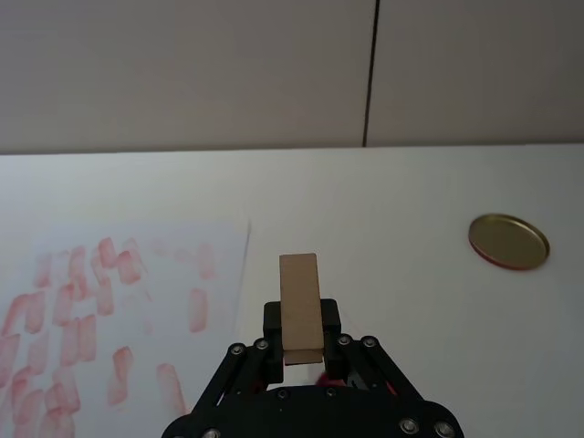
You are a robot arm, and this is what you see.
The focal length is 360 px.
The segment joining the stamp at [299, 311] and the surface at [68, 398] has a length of 19.8cm.
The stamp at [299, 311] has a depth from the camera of 16.0cm.
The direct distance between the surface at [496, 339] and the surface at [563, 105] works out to 27.5cm.
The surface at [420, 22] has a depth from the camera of 32.8cm.
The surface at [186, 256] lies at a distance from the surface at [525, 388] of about 27.7cm.
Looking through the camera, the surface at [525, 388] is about 23.7cm away.
